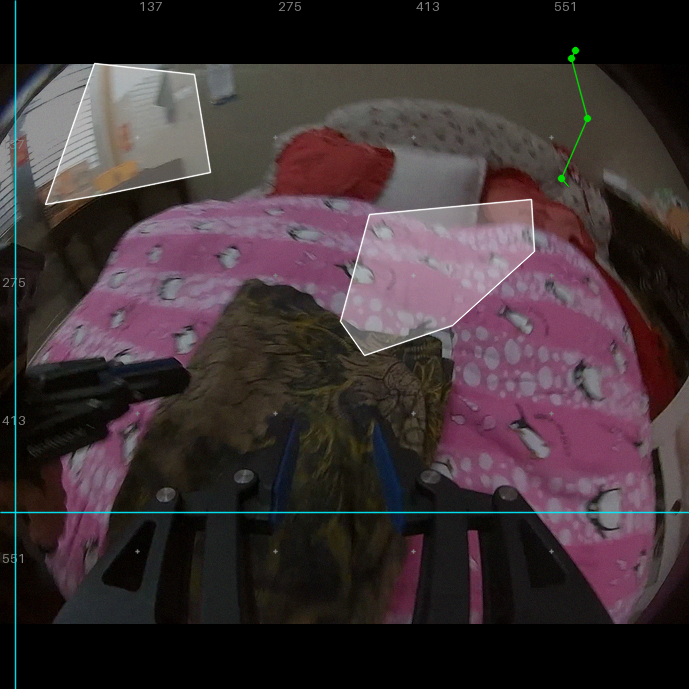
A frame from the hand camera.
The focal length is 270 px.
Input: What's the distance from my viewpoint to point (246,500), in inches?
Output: roughly 2.6 inches
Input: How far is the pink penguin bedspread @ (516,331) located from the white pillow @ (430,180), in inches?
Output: roughly 23.5 inches
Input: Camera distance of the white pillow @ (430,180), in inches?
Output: roughly 23.5 inches
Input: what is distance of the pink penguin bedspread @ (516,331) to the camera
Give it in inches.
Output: roughly 9.7 inches
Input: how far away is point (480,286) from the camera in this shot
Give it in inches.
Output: roughly 11.8 inches
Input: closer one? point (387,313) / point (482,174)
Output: point (387,313)
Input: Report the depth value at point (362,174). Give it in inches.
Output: roughly 24.8 inches
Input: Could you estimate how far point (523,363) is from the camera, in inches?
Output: roughly 9.0 inches
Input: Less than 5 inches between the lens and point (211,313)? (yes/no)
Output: no
